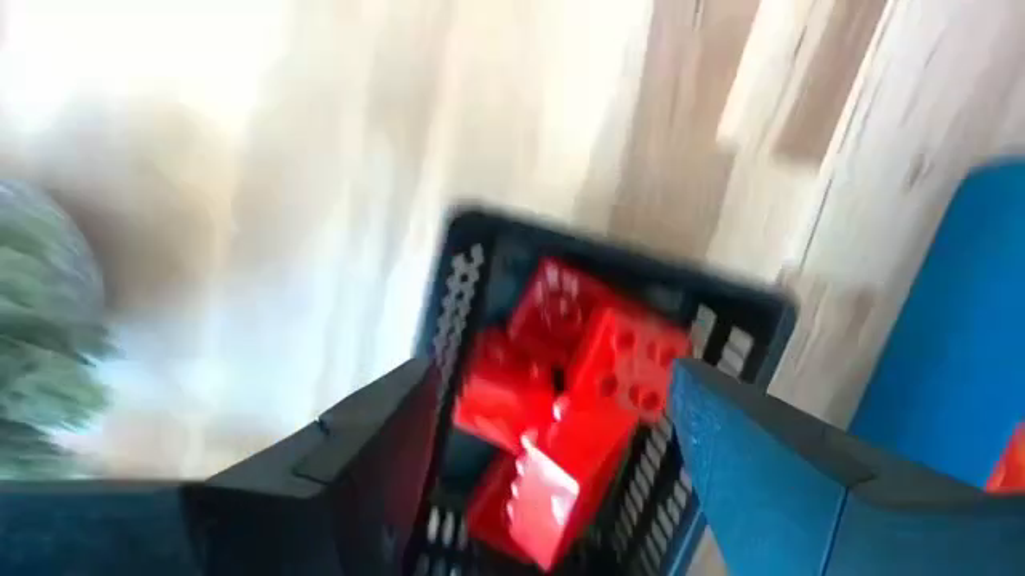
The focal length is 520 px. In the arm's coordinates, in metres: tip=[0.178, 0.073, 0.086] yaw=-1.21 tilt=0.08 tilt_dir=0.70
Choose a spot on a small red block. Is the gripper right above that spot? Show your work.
Small red block: pixel (564, 296)
Spot straight below the gripper: (550, 279)
Error right in the picture ≈ 0.005 m
Error up in the picture ≈ -0.007 m
Picture right, in the arm's axes = (cos(yaw), sin(yaw)) = (cos(-1.21), sin(-1.21)) = (0.353, -0.936)
Picture up, in the arm's axes = (-sin(yaw), cos(yaw)) = (0.936, 0.353)
Move = error right × picture right + error up × picture up = 0.005 × (0.353, -0.936) + (-0.007) × (0.936, 0.353) = (-0.005, -0.007) m
New position = tip + move = (0.178, 0.073) + (-0.005, -0.007) = (0.173, 0.066) m
Distance to move = √((-0.005)² + (-0.007)²) = 0.009 m
Lined up (within 0.02 m)? 0.009 < 0.02, so yes
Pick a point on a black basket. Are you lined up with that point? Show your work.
Black basket: pixel (734, 314)
Spot straight below the gripper: (550, 279)
Error right in the picture ≈ 0.065 m
Error up in the picture ≈ -0.009 m
Picture right, in the arm's axes = (cos(yaw), sin(yaw)) = (cos(-1.21), sin(-1.21)) = (0.353, -0.936)
Picture up, in the arm's axes = (-sin(yaw), cos(yaw)) = (0.936, 0.353)
Move = error right × picture right + error up × picture up = 0.065 × (0.353, -0.936) + (-0.009) × (0.936, 0.353) = (0.015, -0.064) m
New position = tip + move = (0.178, 0.073) + (0.015, -0.064) = (0.193, 0.009) m
Distance to move = √(0.015² + (-0.064)²) = 0.066 m
Lined up (within 0.02 m)? 0.066 ≥ 0.02, so no
